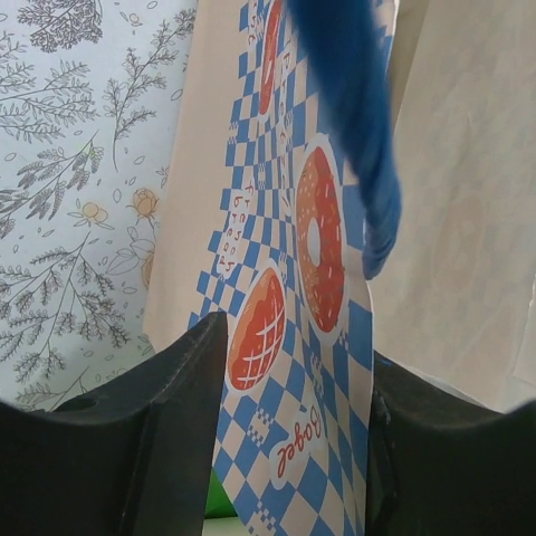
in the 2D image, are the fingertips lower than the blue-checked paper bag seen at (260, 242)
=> Yes.
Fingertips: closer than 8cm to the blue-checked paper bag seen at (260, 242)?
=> Yes.
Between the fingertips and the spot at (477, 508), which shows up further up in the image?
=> The fingertips.
